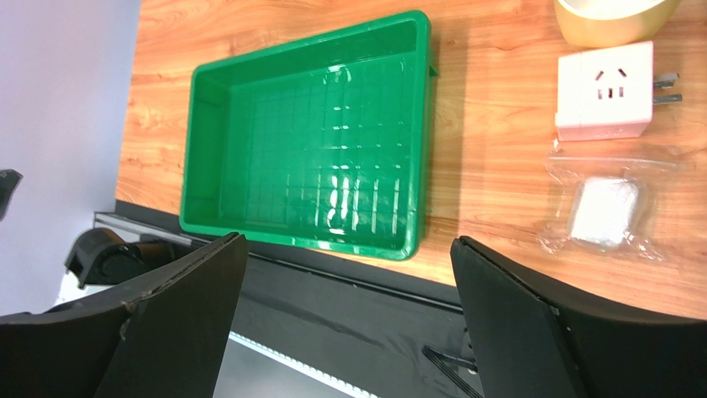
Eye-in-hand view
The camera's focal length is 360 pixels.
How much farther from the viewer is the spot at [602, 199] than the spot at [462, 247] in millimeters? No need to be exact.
roughly 165 mm
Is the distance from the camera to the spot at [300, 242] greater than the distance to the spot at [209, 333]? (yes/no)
yes
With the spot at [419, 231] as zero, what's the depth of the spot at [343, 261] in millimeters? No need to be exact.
roughly 108 mm
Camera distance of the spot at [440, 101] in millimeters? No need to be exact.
roughly 393 mm
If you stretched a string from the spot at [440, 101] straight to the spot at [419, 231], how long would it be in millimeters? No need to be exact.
roughly 151 mm
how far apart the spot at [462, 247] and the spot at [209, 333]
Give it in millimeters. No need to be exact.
roughly 91 mm
